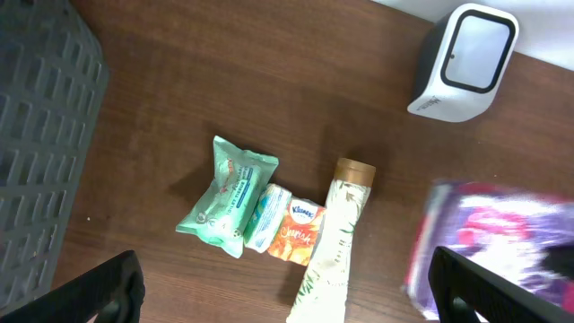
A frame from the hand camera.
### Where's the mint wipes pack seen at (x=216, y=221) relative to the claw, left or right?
My answer: left.

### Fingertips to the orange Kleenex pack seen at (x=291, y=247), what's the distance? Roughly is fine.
The orange Kleenex pack seen at (x=291, y=247) is 10 in away.

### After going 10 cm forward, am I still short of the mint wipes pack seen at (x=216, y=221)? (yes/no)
Yes.

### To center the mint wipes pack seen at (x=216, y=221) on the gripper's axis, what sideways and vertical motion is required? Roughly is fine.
The sideways and vertical offset from the gripper's axis to the mint wipes pack seen at (x=216, y=221) is 3 in left and 5 in down.

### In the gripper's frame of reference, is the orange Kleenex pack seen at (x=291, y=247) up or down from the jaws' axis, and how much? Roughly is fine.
In the gripper's own frame, the vertical correction needed to align with the orange Kleenex pack seen at (x=291, y=247) is 7 in down.

